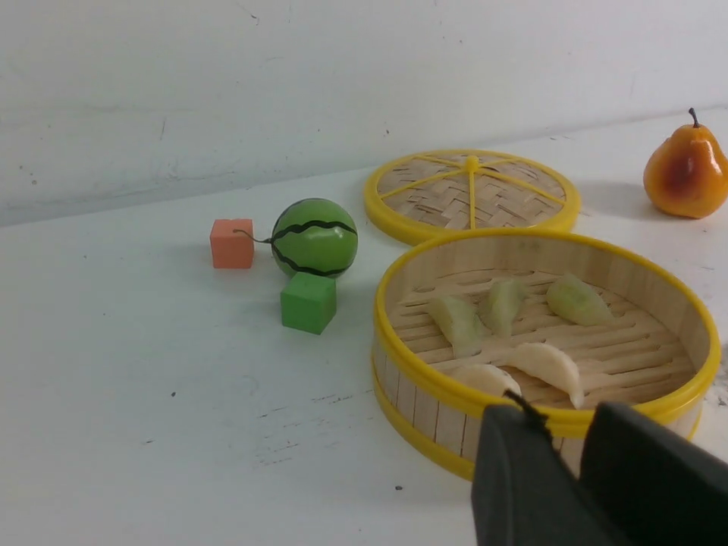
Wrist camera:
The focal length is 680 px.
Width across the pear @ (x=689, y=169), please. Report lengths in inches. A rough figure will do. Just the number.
3
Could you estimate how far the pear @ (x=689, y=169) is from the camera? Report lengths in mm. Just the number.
657
